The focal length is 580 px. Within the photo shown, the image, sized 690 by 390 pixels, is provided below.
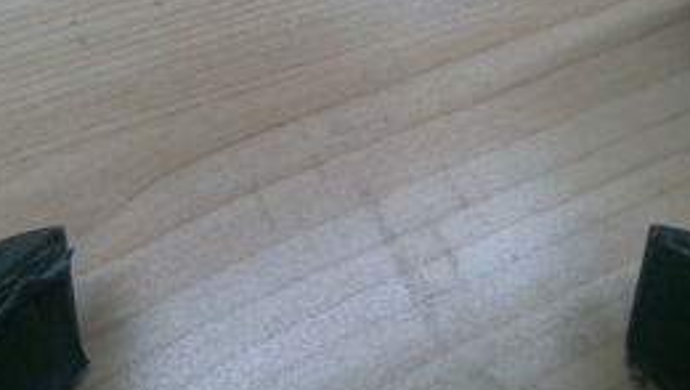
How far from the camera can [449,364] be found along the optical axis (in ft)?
0.320

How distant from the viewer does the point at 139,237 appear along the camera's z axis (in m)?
0.103

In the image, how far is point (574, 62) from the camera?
0.424 feet

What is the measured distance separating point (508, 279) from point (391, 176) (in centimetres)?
2.9

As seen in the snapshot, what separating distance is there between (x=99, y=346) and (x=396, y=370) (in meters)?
0.051

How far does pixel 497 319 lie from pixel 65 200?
0.082 m

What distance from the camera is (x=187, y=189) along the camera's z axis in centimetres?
10.8

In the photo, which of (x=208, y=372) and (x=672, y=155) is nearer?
(x=208, y=372)

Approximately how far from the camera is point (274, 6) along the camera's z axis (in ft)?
0.427

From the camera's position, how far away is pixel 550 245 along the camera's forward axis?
0.109 meters

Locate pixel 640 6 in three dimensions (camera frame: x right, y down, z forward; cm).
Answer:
(6.6, -4.3, 13.8)

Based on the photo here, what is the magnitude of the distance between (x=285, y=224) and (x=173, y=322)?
27 millimetres

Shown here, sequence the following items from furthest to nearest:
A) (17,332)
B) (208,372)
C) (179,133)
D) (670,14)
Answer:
(670,14) > (179,133) > (208,372) > (17,332)

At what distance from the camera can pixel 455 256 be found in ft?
0.349

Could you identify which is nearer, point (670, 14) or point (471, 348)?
point (471, 348)

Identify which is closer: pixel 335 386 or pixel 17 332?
pixel 17 332

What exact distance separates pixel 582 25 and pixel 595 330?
0.228 ft

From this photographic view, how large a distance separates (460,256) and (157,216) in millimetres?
56

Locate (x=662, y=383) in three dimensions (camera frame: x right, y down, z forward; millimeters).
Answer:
(45, 27, 85)

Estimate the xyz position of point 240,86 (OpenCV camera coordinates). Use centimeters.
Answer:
(-2.2, -2.3, 11.9)

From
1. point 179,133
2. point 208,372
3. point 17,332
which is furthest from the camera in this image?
point 179,133

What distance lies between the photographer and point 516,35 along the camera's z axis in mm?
131

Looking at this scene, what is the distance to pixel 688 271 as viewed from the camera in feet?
0.257
